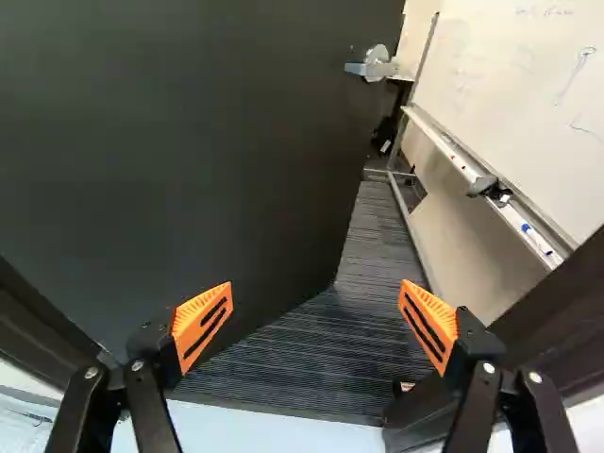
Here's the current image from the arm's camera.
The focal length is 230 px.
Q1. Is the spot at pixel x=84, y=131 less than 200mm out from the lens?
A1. nope

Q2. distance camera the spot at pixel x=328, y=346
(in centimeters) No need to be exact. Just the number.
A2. 101

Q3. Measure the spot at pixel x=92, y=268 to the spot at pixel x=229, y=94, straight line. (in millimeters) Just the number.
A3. 455

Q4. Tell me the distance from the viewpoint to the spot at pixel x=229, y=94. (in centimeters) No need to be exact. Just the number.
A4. 43

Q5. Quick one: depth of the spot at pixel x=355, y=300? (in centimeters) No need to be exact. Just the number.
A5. 120

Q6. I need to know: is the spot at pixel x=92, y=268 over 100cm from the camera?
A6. nope

